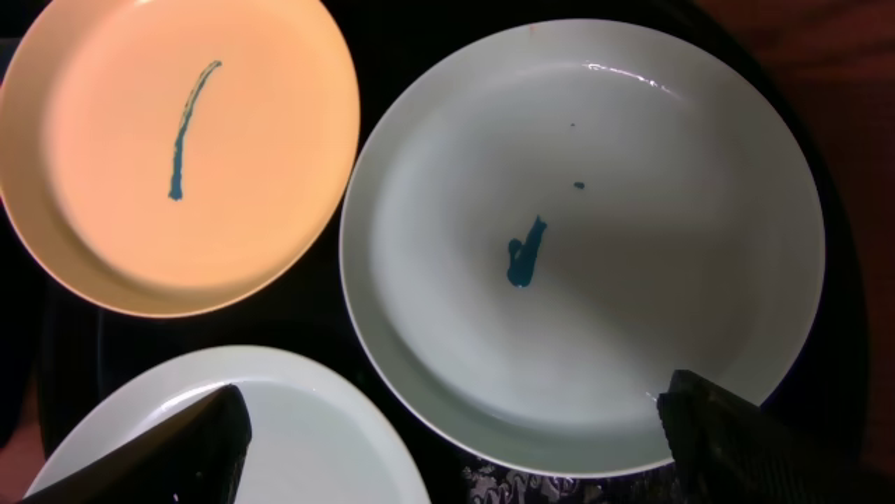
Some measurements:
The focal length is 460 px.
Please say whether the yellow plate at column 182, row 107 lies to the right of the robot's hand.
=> no
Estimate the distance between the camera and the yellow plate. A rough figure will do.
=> 0.23 m
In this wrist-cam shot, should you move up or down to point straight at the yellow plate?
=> up
